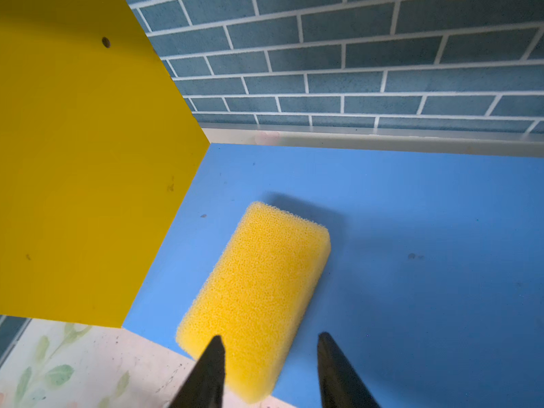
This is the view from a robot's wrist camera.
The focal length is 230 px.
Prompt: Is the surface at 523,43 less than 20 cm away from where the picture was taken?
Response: No.

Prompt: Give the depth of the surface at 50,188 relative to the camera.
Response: Approximately 13.9 cm.

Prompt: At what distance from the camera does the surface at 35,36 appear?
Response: Approximately 12.8 cm.

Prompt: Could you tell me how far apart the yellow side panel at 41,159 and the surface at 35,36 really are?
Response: Approximately 6.2 cm.

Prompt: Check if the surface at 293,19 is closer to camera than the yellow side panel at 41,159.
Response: No.

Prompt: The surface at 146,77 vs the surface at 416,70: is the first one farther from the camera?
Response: No.

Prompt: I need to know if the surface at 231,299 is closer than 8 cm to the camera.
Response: No.

